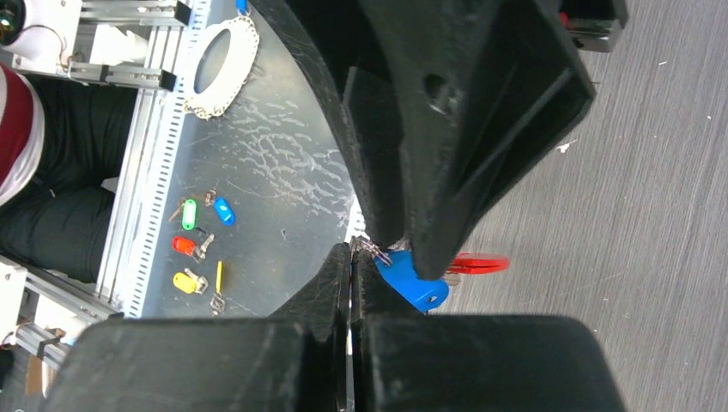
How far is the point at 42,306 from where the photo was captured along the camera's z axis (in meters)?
0.724

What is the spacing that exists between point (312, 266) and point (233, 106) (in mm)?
282

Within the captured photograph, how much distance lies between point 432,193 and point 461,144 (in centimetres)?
1.6

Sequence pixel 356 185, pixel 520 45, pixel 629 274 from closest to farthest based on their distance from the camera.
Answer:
pixel 520 45 < pixel 356 185 < pixel 629 274

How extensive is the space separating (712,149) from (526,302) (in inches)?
9.08

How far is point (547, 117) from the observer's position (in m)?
0.112

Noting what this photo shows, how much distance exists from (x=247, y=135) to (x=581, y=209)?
45.5 centimetres

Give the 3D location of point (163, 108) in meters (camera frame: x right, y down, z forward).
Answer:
(-0.337, -0.175, 0.634)

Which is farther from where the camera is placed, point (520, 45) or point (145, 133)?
point (145, 133)

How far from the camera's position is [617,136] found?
0.385 m

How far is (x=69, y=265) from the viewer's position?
71.6cm

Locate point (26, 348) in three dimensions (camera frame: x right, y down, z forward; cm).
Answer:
(-64.5, 26.6, 71.2)

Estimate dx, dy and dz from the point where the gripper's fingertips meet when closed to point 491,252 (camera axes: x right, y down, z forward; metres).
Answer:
(0.155, 0.030, 0.277)

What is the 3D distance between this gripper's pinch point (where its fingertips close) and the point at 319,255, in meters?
0.363

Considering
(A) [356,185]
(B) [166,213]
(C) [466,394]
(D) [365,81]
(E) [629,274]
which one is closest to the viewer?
(C) [466,394]

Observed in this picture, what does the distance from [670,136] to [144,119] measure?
2.470 feet

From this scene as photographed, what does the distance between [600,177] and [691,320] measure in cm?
16.0

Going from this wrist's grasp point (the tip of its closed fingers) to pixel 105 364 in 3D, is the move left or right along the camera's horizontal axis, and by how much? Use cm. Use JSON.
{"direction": "left", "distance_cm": 1.9}

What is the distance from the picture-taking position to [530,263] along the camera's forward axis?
0.410m

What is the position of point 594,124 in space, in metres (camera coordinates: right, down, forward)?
(0.251, -0.093, 0.394)

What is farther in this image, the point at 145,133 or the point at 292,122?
the point at 145,133

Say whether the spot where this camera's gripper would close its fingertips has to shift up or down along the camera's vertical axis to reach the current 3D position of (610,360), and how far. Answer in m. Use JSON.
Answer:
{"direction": "down", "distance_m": 0.136}

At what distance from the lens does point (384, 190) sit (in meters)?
0.134

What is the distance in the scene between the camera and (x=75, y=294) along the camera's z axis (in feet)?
2.214

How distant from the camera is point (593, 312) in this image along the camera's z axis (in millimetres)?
385

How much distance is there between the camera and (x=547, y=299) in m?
0.402

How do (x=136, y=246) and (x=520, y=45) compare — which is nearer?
(x=520, y=45)
